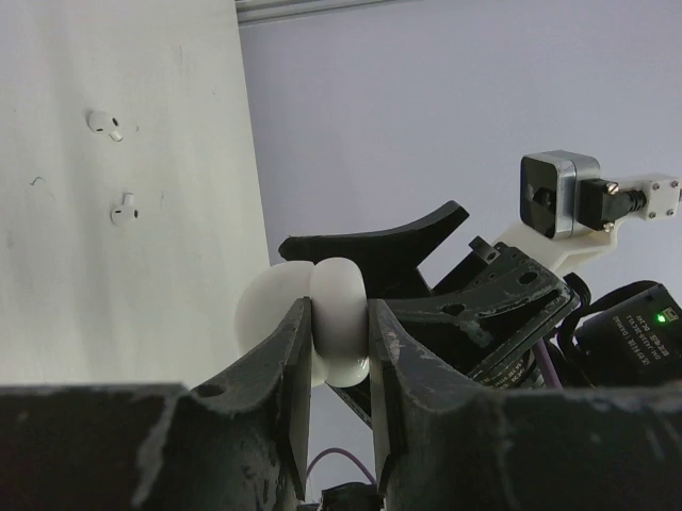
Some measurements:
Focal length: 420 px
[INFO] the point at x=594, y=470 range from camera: 31 millimetres
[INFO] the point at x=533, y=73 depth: 733 millimetres
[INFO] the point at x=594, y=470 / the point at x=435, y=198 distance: 747 millimetres
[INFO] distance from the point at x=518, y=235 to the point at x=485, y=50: 621 millimetres
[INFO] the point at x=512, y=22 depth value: 728 millimetres
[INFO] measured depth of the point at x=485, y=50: 733 millimetres
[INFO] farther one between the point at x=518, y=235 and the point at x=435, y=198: the point at x=435, y=198
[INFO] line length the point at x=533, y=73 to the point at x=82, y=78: 719 millimetres
